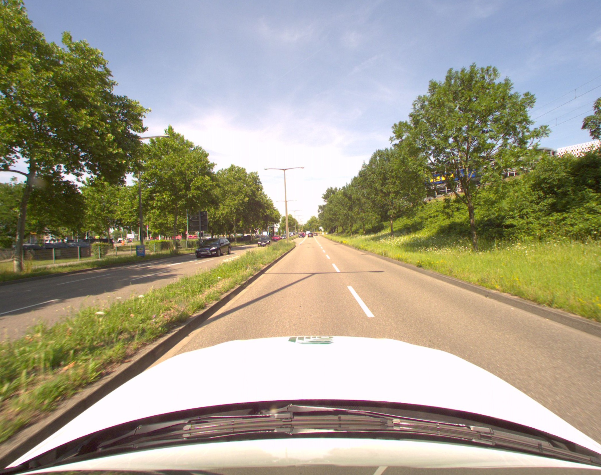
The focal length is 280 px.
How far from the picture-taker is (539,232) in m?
13.0

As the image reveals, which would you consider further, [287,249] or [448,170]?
[287,249]

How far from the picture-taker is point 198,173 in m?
29.5

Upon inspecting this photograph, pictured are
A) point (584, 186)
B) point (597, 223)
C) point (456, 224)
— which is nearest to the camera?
point (597, 223)

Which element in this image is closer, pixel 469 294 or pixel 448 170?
pixel 469 294

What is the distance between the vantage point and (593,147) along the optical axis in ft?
52.6

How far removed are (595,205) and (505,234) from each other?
382 centimetres

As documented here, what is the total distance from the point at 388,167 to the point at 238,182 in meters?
41.5

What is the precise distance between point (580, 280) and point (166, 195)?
29.0m

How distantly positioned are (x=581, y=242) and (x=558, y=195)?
598 cm

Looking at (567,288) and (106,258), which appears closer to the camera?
(567,288)

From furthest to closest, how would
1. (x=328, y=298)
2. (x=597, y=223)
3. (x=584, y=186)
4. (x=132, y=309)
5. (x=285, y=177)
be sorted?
(x=285, y=177)
(x=584, y=186)
(x=597, y=223)
(x=328, y=298)
(x=132, y=309)

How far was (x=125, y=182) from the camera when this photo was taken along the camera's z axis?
18.5m

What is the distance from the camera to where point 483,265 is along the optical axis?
9.17 metres

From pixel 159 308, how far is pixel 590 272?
949 centimetres

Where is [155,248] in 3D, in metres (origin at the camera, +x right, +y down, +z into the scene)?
(-21.31, 1.52, 41.05)

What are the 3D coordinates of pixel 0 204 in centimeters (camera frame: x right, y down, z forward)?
(-3143, -342, 2962)

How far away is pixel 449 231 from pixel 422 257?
38.1ft

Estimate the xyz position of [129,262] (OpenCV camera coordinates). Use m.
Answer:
(-12.18, 1.77, 19.96)

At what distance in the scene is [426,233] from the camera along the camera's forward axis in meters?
24.6

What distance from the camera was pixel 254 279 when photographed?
369 inches

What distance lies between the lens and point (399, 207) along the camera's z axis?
2551 cm

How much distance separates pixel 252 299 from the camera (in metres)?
6.70
